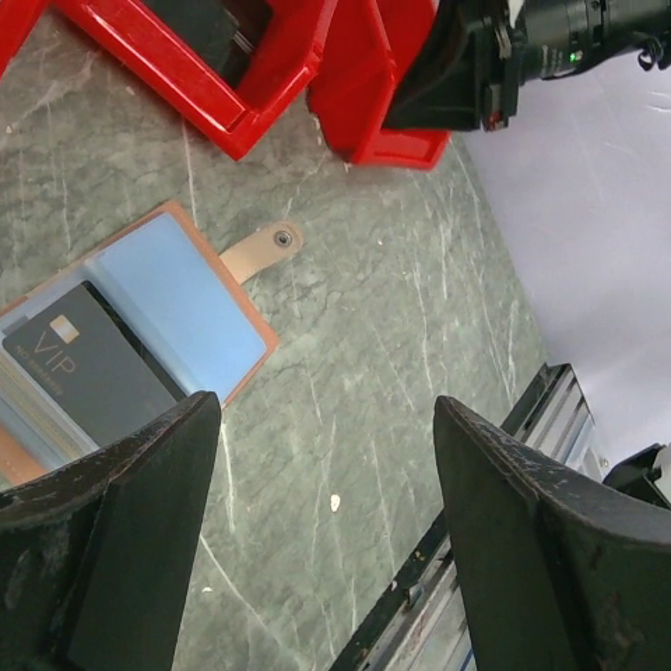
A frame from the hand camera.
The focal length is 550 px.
For a robot that picked up the dark card at pixel [94, 365], which way would it carry it to reach the card holder at pixel [252, 255], left or right in the frame?

right

If the robot moves its gripper to the left, does the gripper head toward the light blue card at pixel [186, 315]? (yes/no)

yes

Is the dark card at pixel [94, 365] down or up from the card holder at pixel [252, 255] as it appears in the image?

down

